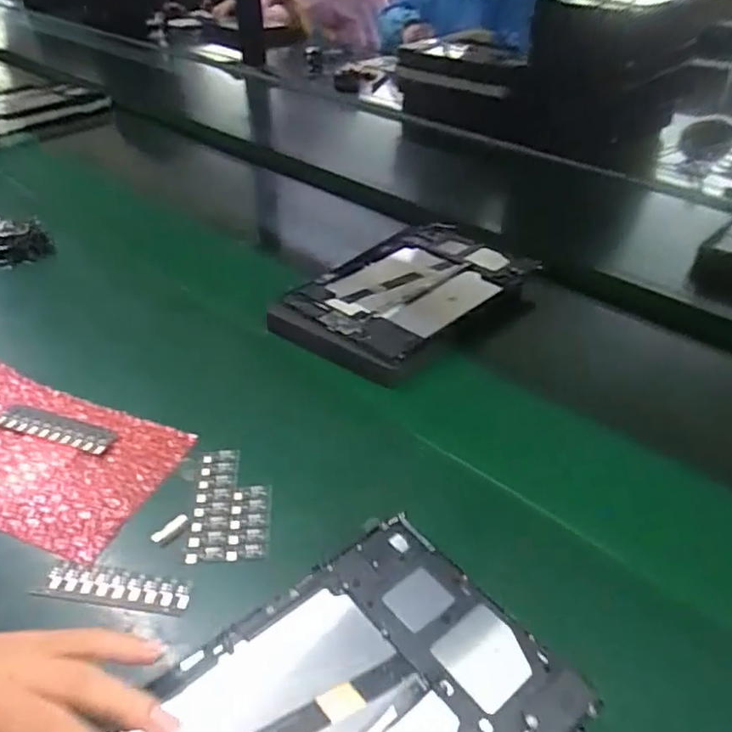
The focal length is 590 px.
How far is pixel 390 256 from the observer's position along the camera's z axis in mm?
637

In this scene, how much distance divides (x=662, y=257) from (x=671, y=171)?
0.734ft

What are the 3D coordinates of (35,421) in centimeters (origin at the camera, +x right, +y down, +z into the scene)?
(-25.2, 4.4, 44.6)

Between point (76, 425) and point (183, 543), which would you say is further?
point (76, 425)

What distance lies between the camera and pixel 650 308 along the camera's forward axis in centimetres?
63.4

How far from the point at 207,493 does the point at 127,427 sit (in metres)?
0.093

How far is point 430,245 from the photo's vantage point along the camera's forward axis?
66.7cm

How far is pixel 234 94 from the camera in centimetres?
143.4

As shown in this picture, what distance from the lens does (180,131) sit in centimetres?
108.4

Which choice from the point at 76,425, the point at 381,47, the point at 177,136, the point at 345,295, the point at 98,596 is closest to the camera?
the point at 98,596

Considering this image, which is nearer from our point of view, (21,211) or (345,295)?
(345,295)

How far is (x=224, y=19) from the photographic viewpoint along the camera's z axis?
71.54 inches

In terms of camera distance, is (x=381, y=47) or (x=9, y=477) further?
(x=381, y=47)

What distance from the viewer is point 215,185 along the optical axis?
1011 mm

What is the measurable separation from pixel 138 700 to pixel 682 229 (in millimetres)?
862

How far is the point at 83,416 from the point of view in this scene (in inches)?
17.78

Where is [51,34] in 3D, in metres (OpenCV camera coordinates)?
(-0.890, -0.928, 1.761)

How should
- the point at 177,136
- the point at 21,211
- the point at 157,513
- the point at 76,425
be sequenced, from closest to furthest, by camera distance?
the point at 157,513
the point at 76,425
the point at 21,211
the point at 177,136

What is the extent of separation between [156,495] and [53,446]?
9.8 centimetres

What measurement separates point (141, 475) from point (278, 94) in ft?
3.828

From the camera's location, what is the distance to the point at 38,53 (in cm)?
178.5

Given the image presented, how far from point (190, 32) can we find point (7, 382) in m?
1.636

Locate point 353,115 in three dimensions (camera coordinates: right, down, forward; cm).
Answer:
(-2.5, -50.9, 126.5)
